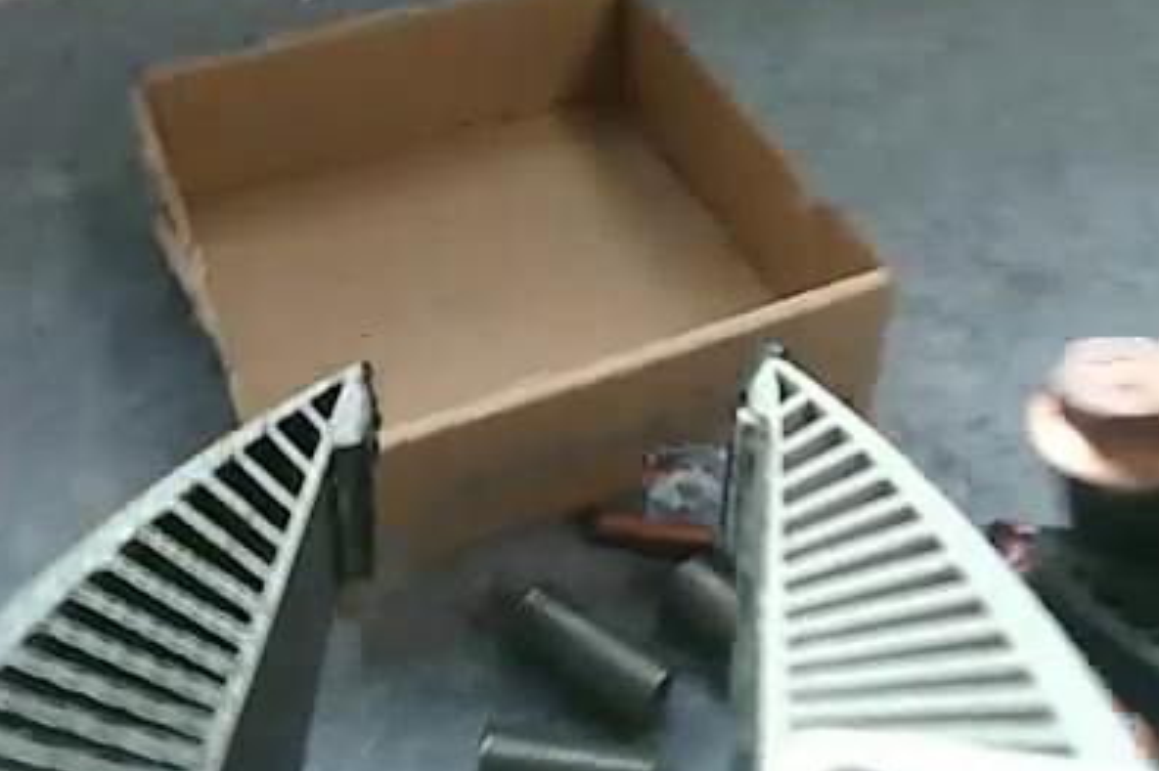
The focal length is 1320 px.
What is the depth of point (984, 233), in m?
0.383
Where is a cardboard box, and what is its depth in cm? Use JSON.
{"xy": [497, 197], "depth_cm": 40.6}
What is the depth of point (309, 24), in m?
0.482
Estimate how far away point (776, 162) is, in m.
0.346
